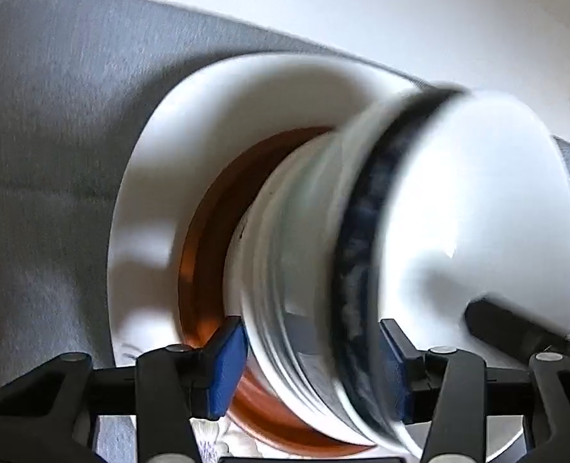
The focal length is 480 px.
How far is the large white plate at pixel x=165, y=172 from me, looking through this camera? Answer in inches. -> Roughly 7.1 inches.
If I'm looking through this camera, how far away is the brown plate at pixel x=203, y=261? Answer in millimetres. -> Around 186 millimetres.
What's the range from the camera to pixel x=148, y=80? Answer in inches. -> Approximately 8.1 inches.
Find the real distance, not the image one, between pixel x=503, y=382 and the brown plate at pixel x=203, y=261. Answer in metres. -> Looks like 0.124 metres.
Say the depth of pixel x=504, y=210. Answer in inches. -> I'd estimate 6.5 inches.
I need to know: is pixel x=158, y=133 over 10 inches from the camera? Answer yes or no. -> No.
